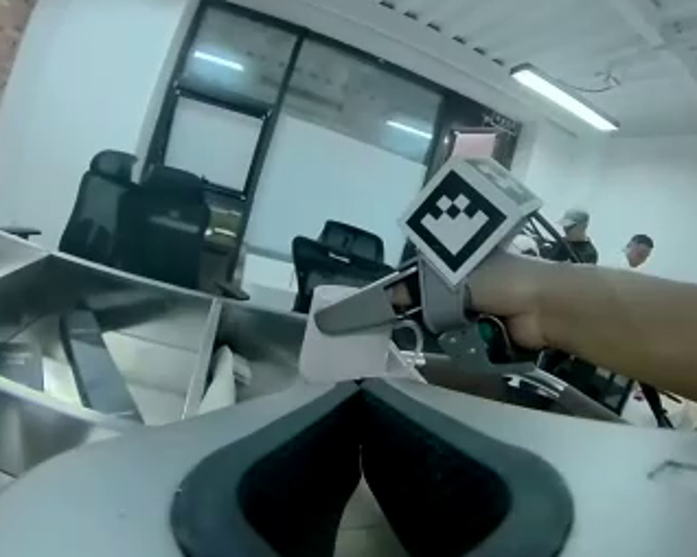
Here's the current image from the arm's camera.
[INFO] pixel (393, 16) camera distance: 2.11 m.
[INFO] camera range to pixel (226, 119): 2.49 m.
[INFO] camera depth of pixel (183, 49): 2.15 m.
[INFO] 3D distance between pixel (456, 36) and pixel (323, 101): 1.31 m.
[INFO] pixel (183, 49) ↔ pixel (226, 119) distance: 0.73 m.
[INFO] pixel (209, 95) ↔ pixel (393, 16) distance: 1.70 m.
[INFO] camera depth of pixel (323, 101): 2.62 m.
